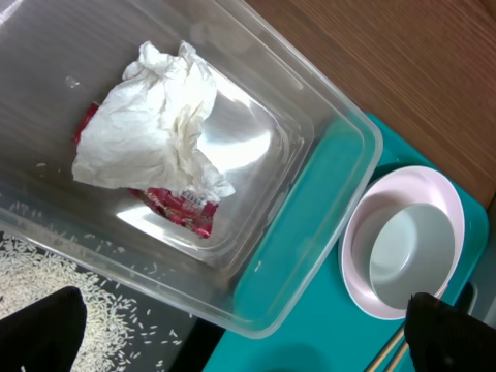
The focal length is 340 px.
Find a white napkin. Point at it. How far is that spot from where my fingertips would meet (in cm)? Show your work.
Where the fingertips would meet: pixel (243, 305), depth ≈ 9.5 cm
White napkin: pixel (138, 153), depth ≈ 25.5 cm
Forward = object depth - fingertip depth = 25.5 - 9.5 = 16.0 cm
Right of the fingertips ≈ -8.1 cm
Down from the fingertips ≈ -5.9 cm
Straight-line distance = √(forward² + right² + down²) = √(16.0² + (-8.1)² + (-5.9)²) = 18.9 cm
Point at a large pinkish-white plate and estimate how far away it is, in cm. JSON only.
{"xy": [414, 185], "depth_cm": 39.7}
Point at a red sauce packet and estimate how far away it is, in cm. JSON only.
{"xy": [187, 211], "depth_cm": 28.1}
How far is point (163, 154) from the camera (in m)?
0.263
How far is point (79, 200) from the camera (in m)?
0.286
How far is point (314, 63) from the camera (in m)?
0.346
